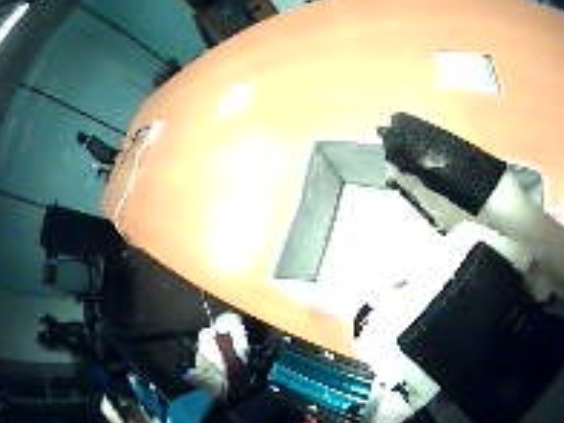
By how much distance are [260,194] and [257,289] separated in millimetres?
252

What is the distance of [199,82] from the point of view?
1.19 metres

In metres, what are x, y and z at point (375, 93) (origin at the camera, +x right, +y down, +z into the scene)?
(0.231, -0.313, 0.495)

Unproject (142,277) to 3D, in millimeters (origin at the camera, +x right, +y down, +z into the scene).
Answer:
(-2007, 875, 2707)

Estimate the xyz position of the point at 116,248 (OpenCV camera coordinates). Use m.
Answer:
(-3.034, 0.583, 3.383)

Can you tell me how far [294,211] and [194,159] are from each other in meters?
0.70

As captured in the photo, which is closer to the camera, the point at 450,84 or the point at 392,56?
the point at 450,84

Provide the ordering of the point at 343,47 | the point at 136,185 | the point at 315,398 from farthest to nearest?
the point at 136,185 → the point at 343,47 → the point at 315,398

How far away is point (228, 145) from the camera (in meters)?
0.75

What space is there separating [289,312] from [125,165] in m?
1.88

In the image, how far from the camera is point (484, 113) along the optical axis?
1.069 ft

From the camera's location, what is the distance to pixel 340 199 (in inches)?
17.56

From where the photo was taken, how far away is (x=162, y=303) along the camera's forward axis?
2259 millimetres

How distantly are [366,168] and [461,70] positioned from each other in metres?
0.42

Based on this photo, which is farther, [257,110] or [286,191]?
[257,110]

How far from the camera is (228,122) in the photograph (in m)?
0.81

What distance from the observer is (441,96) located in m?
0.39

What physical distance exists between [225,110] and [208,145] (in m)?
0.16

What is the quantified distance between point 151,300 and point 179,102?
7.833ft

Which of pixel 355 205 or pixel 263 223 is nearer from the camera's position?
pixel 355 205

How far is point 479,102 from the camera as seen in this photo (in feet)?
1.11

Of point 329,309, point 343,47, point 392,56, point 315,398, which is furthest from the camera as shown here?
point 343,47

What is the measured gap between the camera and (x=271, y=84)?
746 mm
